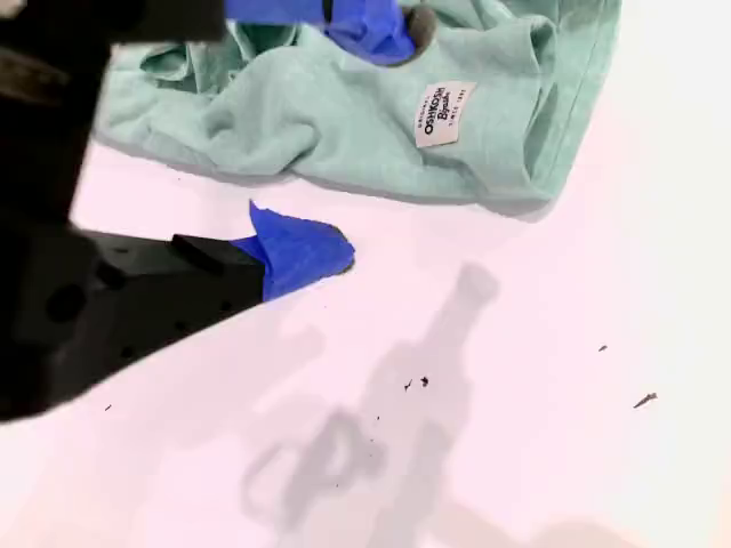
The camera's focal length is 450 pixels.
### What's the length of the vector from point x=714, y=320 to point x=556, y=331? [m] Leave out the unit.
0.045

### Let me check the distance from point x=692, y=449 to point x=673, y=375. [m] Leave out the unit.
0.022

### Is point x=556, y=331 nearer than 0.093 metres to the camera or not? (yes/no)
No.

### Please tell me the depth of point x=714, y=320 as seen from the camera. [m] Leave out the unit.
0.136

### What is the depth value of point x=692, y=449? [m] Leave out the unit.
0.131

